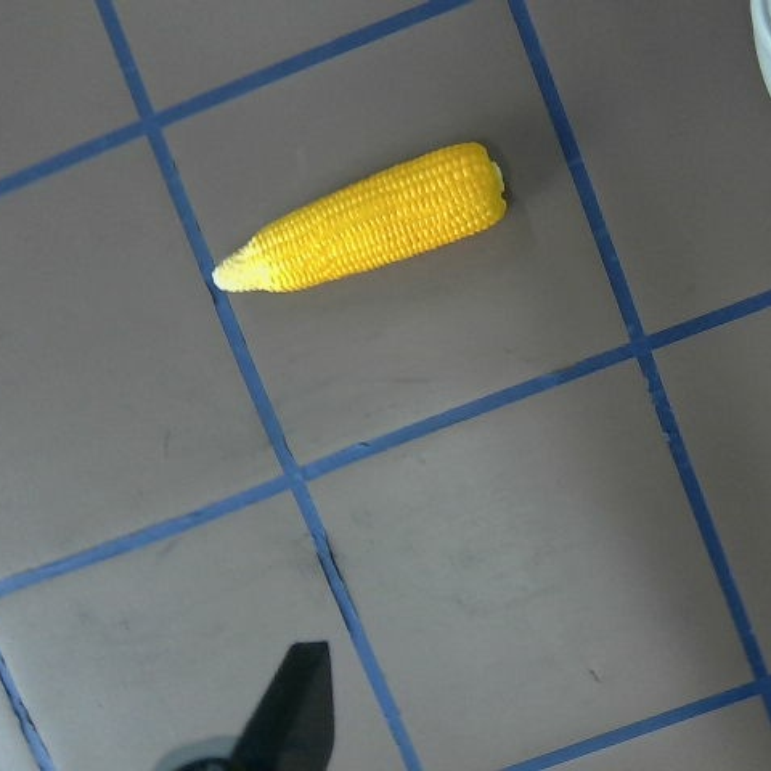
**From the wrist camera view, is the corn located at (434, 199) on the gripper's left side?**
Yes

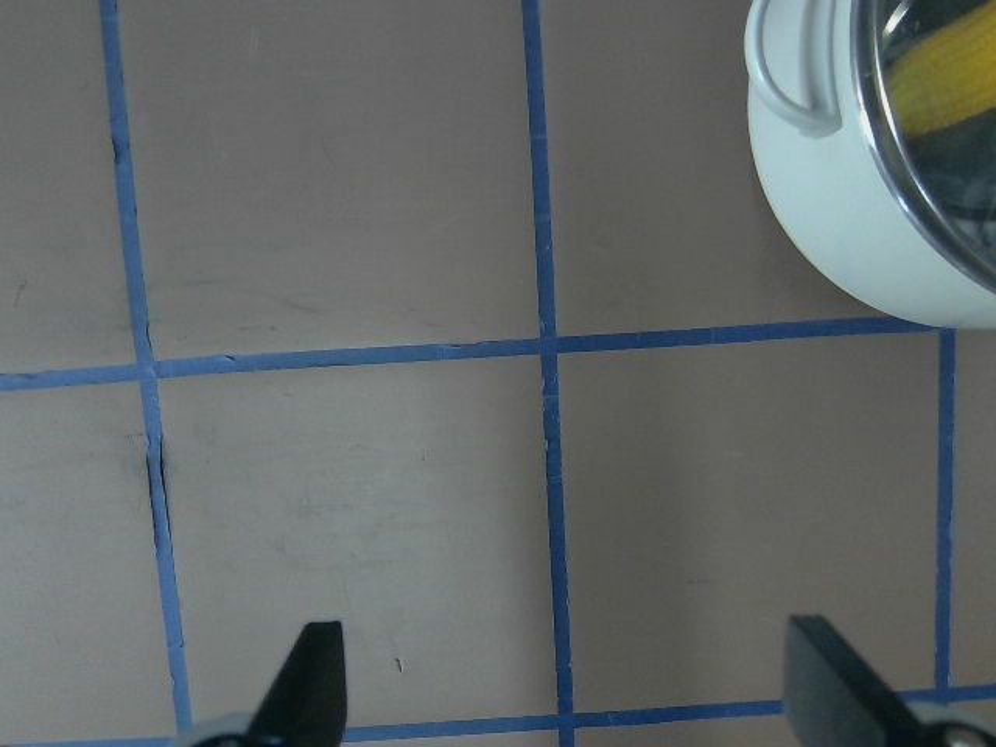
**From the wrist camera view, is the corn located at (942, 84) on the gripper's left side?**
No

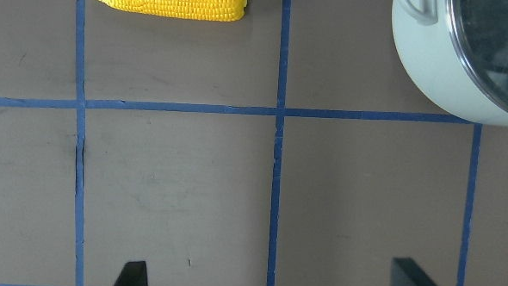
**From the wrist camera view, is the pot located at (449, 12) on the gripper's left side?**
No

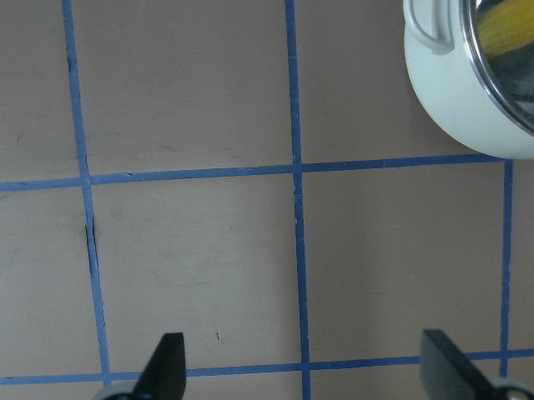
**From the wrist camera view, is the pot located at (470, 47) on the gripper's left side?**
No

